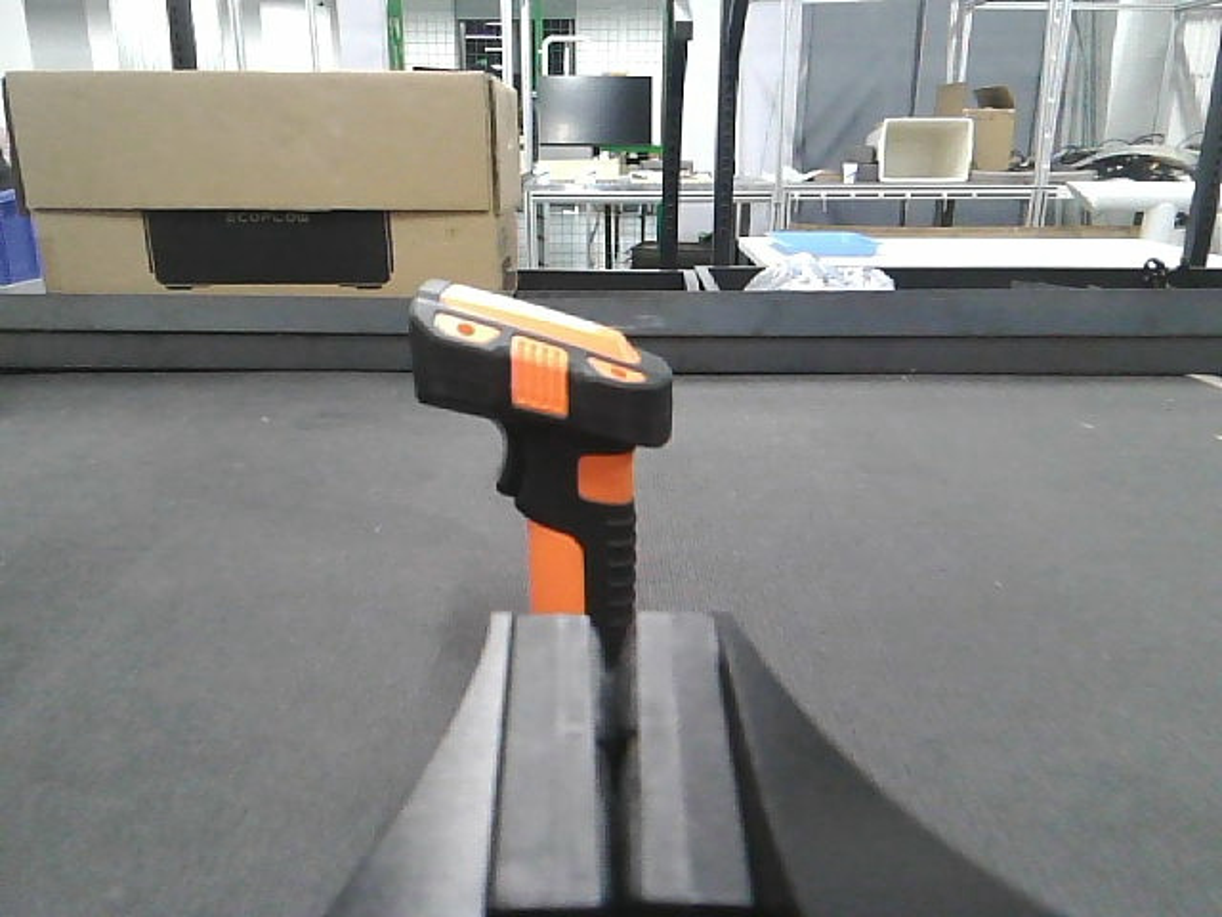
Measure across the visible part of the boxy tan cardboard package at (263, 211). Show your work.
Actual size: about 21.3 cm
Endpoints: (263, 73), (263, 291)
Apparent size = 291 - 73 = 218 px
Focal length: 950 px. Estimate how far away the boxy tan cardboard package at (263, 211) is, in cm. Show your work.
Distance = focal length * actual size / apparent size = 950 * 21.3 / 218 = 92.8 cm
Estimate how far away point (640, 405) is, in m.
0.340
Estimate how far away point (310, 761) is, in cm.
38.2
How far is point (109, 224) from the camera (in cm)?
96.3
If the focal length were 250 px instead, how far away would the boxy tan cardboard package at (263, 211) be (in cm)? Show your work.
Distance = focal length * actual size / apparent size = 250 * 21.3 / 218 = 24.4 cm
